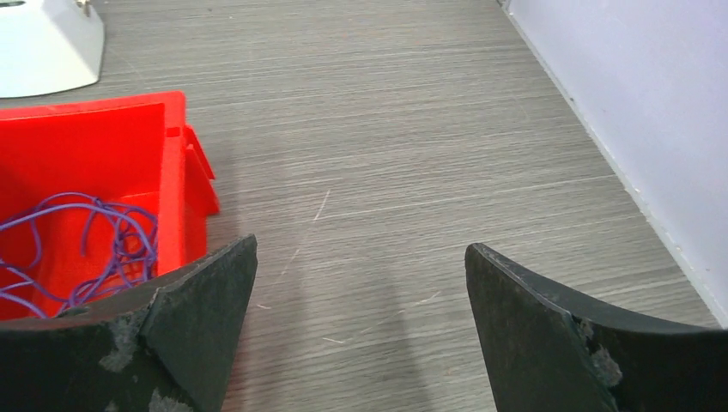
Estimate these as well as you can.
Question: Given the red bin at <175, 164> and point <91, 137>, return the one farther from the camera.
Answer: Point <91, 137>, it's more distant.

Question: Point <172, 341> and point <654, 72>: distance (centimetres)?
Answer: My estimate is 38.1 cm.

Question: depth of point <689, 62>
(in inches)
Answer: It's roughly 10.8 in from the lens.

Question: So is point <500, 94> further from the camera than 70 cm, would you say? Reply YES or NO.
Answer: NO

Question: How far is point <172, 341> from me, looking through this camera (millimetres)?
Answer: Depth: 86 mm.

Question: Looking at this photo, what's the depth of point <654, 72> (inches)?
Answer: 11.8 in.

